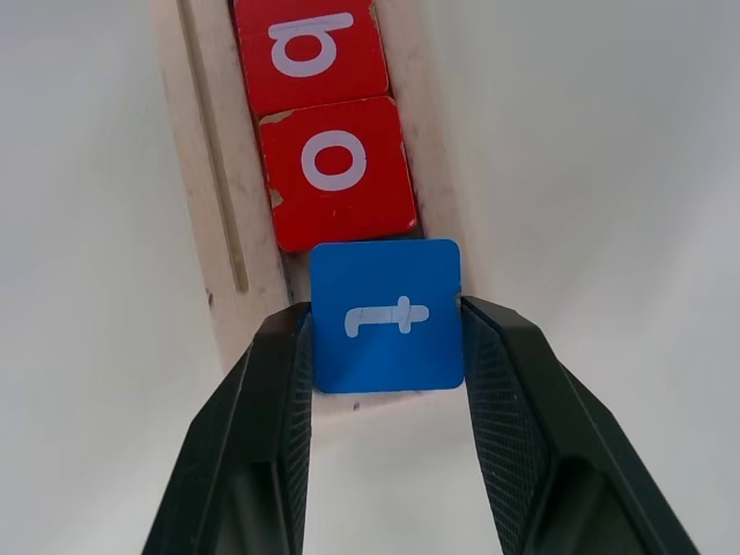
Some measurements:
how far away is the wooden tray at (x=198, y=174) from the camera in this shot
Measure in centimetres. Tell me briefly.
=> The z-distance from the camera to the wooden tray at (x=198, y=174) is 11.7 centimeters.
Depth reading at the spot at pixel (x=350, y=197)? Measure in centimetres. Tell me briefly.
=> The spot at pixel (x=350, y=197) is at a depth of 11.1 centimeters.
